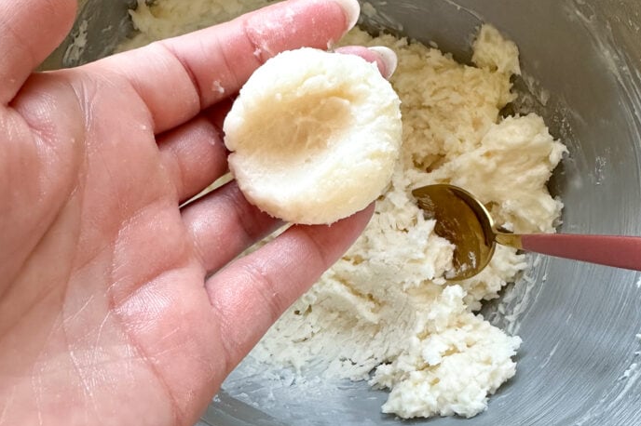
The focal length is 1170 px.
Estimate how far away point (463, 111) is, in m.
0.325
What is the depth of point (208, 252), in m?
0.275
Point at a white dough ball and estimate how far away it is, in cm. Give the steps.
Pixel: (314, 135)
Endpoints: (247, 196), (380, 74)
Span in the image = sqrt((380 - 247)**2 + (196 - 74)**2) = 180 px
Real span ~ 4.2 cm
Distance = focal length * real span / span in the image = 1170 * 4.2 / 180 = 27.3 cm
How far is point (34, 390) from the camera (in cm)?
23.9
